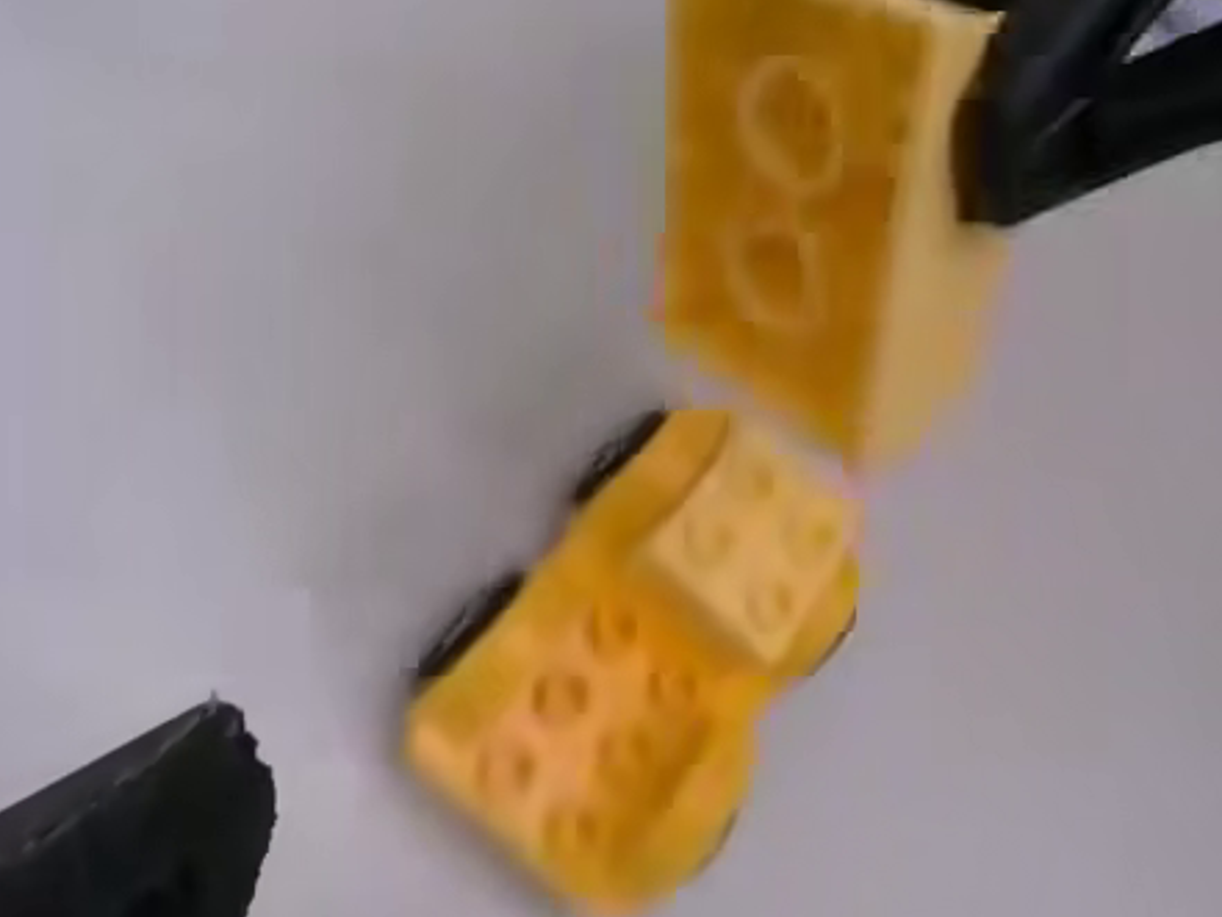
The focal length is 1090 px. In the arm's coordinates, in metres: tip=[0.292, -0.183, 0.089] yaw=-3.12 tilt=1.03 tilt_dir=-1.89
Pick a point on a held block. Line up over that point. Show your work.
Held block: pixel (793, 187)
Spot straight below the gripper: (437, 856)
Error right in the image ≈ -0.008 m (as if seen from straight overhead; perspective puts the point's pixel right of the landing spot)
Error up in the image ≈ 0.048 m
Image right, in the arm's axes = (cos(yaw), sin(yaw)) = (cos(-3.12), sin(-3.12)) = (-1.000, -0.022)
Image up, in the arm's axes = (-sin(yaw), cos(yaw)) = (0.022, -1.000)
Move = error right × image right + error up × image up = -0.008 × (-1.000, -0.022) + 0.048 × (0.022, -1.000) = (0.009, -0.048) m
Goal = tip + move = (0.292, -0.183) + (0.009, -0.048) = (0.301, -0.231) m
Distance to move = √(0.009² + (-0.048)²) = 0.049 m
Lined up before moving (within 0.02 m)? 0.049 ≥ 0.02, so no
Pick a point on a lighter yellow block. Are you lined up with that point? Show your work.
Lighter yellow block: pixel (755, 544)
Spot straight below the gripper: (437, 856)
Error right in the image ≈ 0.044 m
Error up in the image ≈ 0.054 m
Image right, in the arm's axes = (cos(yaw), sin(yaw)) = (cos(-3.12), sin(-3.12)) = (-1.000, -0.022)
Image up, in the arm's axes = (-sin(yaw), cos(yaw)) = (0.022, -1.000)
Move = error right × image right + error up × image up = 0.044 × (-1.000, -0.022) + 0.054 × (0.022, -1.000) = (-0.043, -0.055) m
Goal = tip + move = (0.292, -0.183) + (-0.043, -0.055) = (0.249, -0.238) m
Distance to move = √((-0.043)² + (-0.055)²) = 0.070 m
Lined up (within 0.02 m)? 0.070 ≥ 0.02, so no
